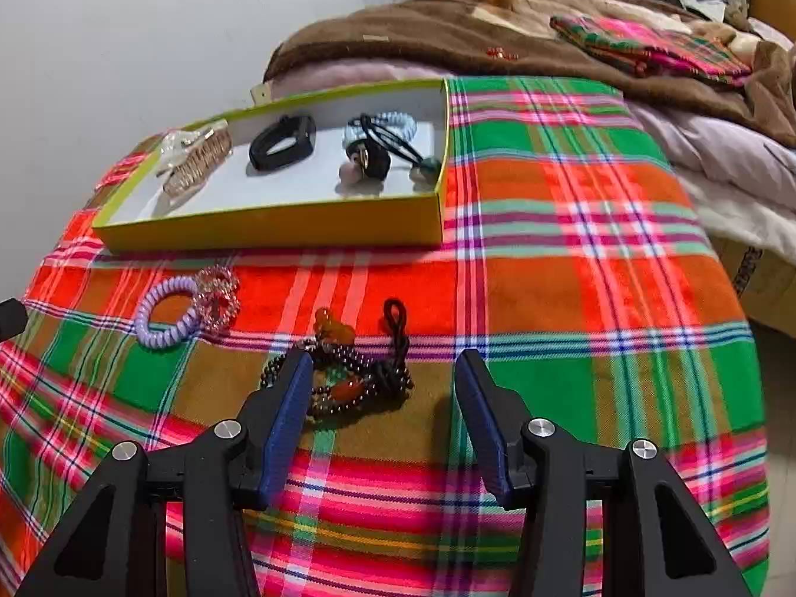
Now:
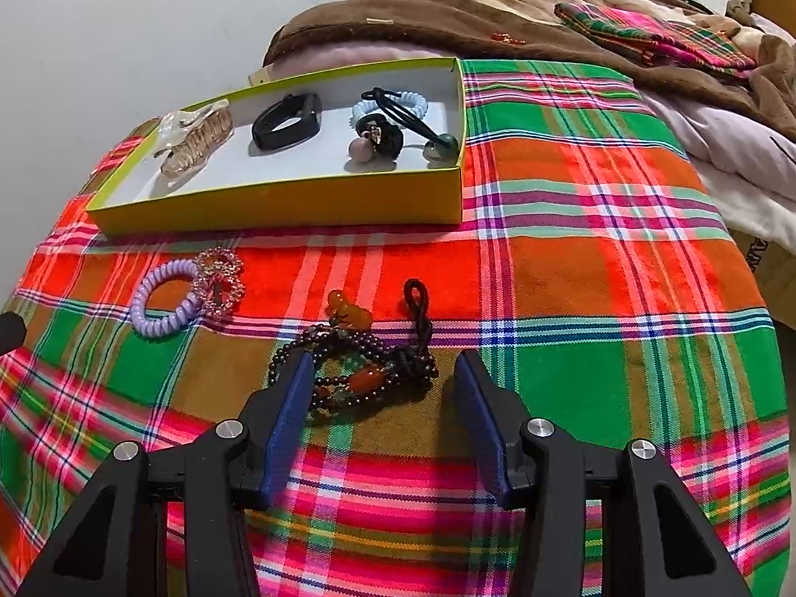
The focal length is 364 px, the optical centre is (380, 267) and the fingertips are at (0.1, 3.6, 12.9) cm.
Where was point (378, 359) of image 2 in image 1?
[359, 372]
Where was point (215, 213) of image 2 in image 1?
[214, 232]
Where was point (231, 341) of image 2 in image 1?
[228, 354]
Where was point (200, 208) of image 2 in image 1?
[200, 228]
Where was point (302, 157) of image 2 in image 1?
[297, 177]
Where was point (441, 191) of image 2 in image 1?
[423, 215]
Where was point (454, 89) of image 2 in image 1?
[442, 111]
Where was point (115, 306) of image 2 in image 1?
[120, 319]
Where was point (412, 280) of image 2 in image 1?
[391, 299]
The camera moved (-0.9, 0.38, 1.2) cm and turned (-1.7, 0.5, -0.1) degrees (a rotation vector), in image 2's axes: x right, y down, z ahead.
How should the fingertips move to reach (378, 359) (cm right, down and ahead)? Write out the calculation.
In image 1: (359, 372)
Lens distortion: small
Without the rotation = (359, 372) rotated by (1.7, -0.5, 0.1) degrees = (356, 360)
Parallax in x = 356 − 378 = -22 px
Pixels from centre = 356 − 380 = -24 px
Depth = (focal length × move right − pixels from centre × move ahead) / parallax = (364 × (-0.9) − (-24) × 1.2) / (-22) = (-327.6 − (-28.8)) / (-22) = -298.8 / (-22) = 13.6 cm
Right of the camera = (x − centre x) × depth / focal length = (378 − 380) × 13.6 / 364 = -0.1 cm
Down from the camera = (y − centre y) × depth / focal length = (359 − 267) × 13.6 / 364 = 3.4 cm
From the fingertips = (right, down, depth) − fingertips = (-0.1, 3.4, 13.6) − (0.1, 3.6, 12.9) = (-0.2, -0.2, 0.7) cm
Between the fingers? maybe
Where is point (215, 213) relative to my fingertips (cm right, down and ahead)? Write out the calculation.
In image 1: (214, 232)
Lens distortion: small
Without the rotation = (214, 232) rotated by (1.7, -0.5, 0.1) degrees = (210, 221)
Parallax in y = 221 − 213 = 8 px, too small to triangulate
Estimated depth ≈ 18.9 cm
Right of the camera ≈ -9.4 cm
Down from the camera ≈ -3.1 cm
From the fingertips = (right, down, depth) − fingertips = (-9.4, -3.1, 18.9) − (0.1, 3.6, 12.9) = (-9.5, -6.7, 6.0) cm
Between the fingers? no
